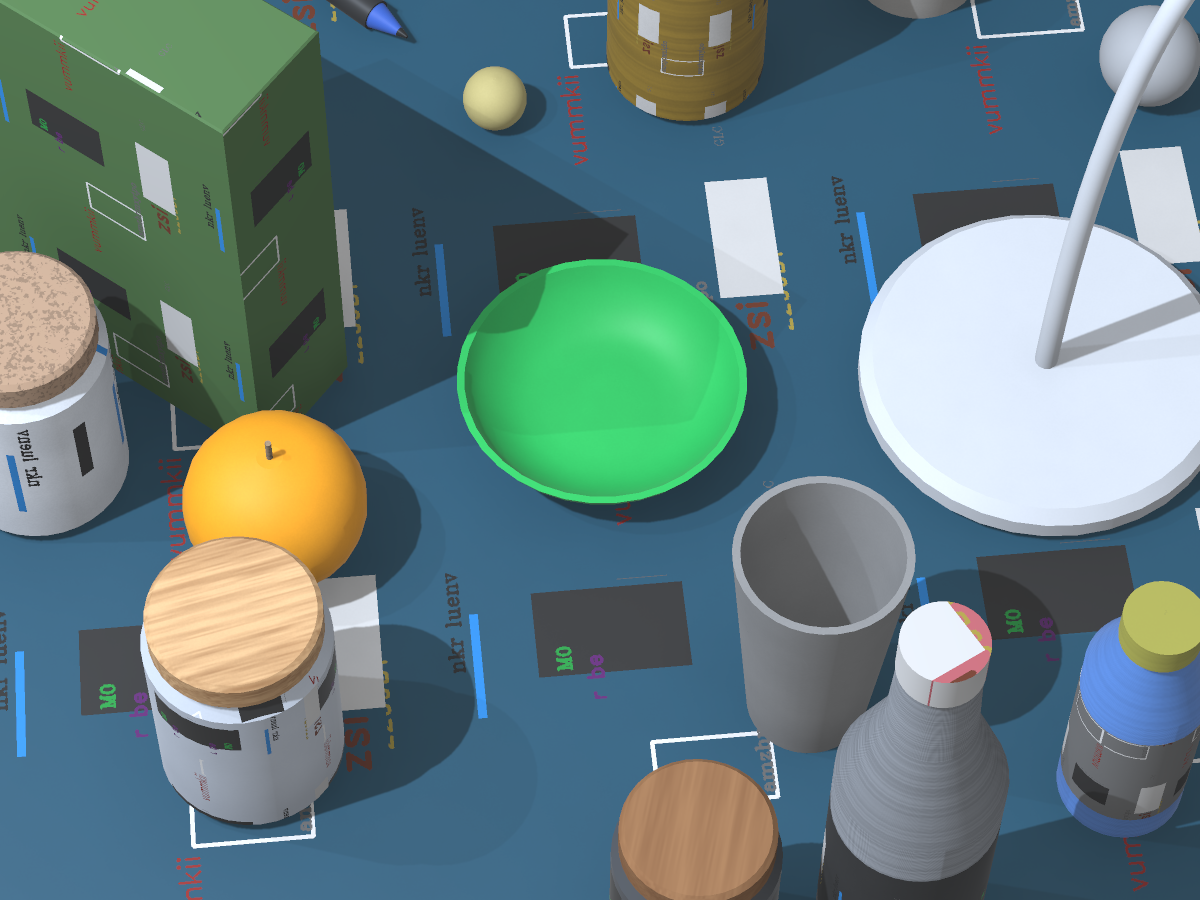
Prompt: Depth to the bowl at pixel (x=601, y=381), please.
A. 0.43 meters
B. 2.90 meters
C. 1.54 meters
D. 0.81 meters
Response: C

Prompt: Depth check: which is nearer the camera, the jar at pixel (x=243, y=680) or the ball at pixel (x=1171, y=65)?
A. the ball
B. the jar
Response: B

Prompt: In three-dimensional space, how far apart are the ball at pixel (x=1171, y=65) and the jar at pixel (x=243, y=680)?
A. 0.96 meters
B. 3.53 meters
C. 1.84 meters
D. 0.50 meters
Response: D

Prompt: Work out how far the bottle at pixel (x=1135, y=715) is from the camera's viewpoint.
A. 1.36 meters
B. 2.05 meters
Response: A

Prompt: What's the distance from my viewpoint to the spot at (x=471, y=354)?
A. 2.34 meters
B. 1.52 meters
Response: B

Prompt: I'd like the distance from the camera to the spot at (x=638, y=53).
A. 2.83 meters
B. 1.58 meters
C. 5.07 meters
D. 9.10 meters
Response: B

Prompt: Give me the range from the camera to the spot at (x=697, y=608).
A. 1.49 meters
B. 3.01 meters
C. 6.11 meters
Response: A

